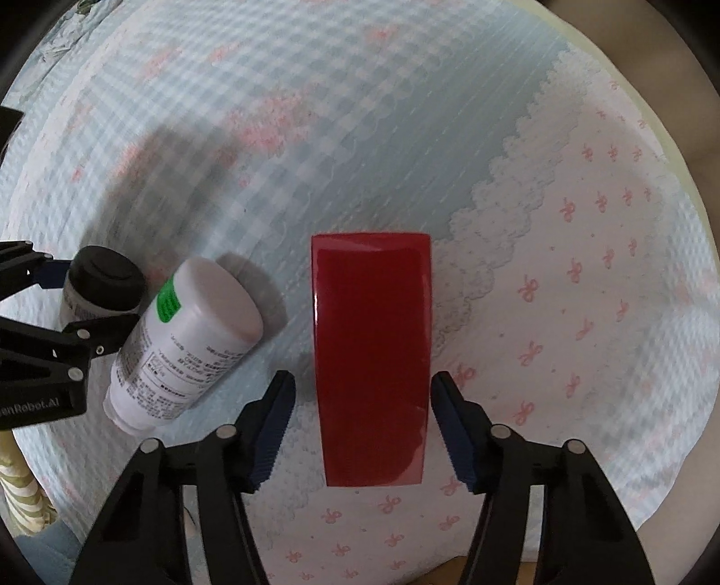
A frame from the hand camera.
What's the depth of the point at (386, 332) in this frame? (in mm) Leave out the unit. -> 91
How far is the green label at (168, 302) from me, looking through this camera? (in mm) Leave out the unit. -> 88
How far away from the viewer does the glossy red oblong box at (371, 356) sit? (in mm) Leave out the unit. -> 92
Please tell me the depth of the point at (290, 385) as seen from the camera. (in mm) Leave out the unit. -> 109
